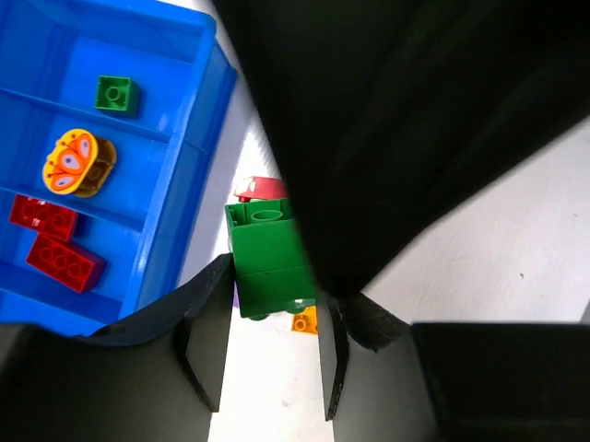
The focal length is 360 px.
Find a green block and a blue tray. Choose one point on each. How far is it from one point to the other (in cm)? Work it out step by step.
Green block: pixel (117, 92), depth ≈ 34.4 cm
Blue tray: pixel (58, 43), depth ≈ 35.4 cm
Gap in the image plane ≈ 8.3 cm
Depth gap = 35.4 − 34.4 = 1.0 cm
Distance = √(gap in the image plane² + depth gap²) = √(8.3² + 1.0²) = 8.4 cm
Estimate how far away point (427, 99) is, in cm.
6.1
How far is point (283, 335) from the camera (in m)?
0.341
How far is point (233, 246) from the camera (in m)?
0.132
